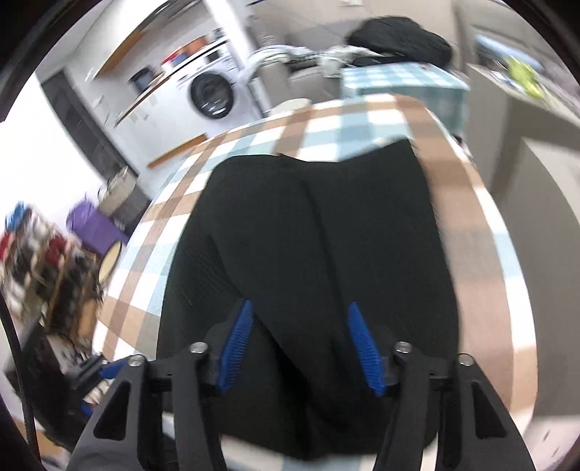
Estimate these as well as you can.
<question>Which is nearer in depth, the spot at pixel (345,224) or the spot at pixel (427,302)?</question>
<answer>The spot at pixel (427,302).</answer>
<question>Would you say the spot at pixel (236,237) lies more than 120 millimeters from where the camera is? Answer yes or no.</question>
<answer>Yes.</answer>
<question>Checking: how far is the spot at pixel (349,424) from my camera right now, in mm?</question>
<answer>Around 121 millimeters.</answer>
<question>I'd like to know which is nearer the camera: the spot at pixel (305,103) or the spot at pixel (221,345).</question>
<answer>The spot at pixel (221,345).</answer>
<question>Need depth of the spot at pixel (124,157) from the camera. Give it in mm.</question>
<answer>Around 2285 millimeters.</answer>
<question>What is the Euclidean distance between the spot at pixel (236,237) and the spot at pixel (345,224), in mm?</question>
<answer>Around 117 millimeters.</answer>
